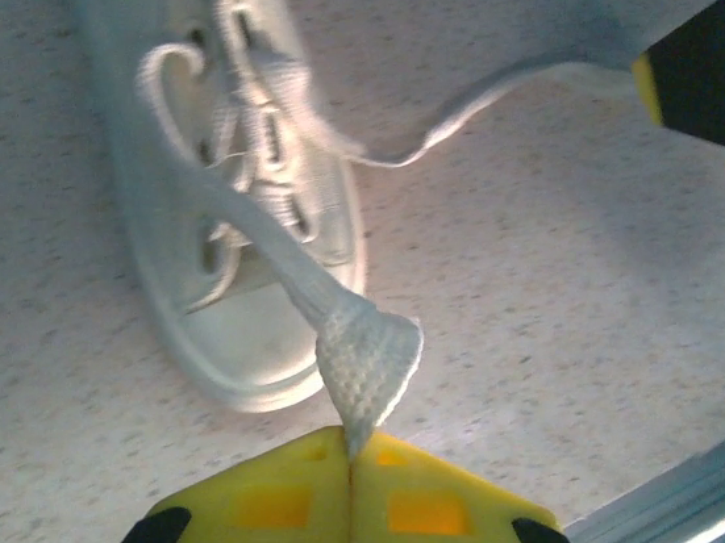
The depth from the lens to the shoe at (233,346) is 18.7 centimetres.
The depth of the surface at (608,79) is 30.0 centimetres.
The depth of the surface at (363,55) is 25.7 centimetres.
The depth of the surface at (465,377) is 27.0 centimetres.
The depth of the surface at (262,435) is 23.8 centimetres.
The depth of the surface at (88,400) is 21.7 centimetres.
